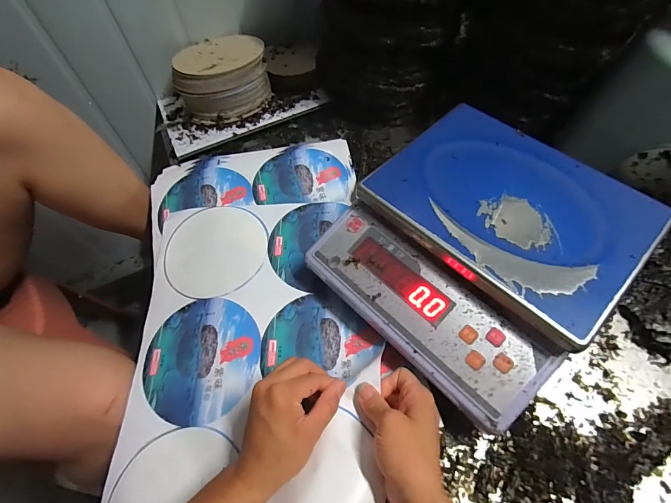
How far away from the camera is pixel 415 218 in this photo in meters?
0.404

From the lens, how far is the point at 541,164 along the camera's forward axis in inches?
16.91

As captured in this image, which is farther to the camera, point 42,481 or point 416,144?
point 42,481

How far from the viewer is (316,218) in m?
0.544

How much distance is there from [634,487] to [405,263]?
30.5 cm

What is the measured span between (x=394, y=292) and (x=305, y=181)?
25.7 centimetres

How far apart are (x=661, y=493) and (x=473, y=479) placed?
0.177 m

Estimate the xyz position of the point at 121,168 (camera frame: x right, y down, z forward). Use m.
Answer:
(-0.309, -0.120, 0.533)

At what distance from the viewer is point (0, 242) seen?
48.8 centimetres

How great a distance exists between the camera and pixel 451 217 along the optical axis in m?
0.403

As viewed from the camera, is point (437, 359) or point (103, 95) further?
point (103, 95)

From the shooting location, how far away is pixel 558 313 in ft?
1.112

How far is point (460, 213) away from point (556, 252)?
0.101 meters

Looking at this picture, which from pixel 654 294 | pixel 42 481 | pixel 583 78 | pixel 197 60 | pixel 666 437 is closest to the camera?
pixel 666 437

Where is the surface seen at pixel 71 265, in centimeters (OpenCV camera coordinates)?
(-66.5, 3.6, 93.0)

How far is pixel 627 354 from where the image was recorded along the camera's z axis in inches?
16.66

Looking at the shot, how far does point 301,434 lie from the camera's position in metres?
0.331

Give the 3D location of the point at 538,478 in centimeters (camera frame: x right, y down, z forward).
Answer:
(19.7, 22.1, 35.7)

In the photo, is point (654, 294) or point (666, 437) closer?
point (666, 437)

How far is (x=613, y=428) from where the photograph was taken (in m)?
0.385

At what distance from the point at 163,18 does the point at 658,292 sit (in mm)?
839

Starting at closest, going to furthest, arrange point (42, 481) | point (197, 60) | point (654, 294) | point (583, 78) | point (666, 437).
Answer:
1. point (666, 437)
2. point (654, 294)
3. point (583, 78)
4. point (197, 60)
5. point (42, 481)

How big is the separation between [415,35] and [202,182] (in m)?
0.389
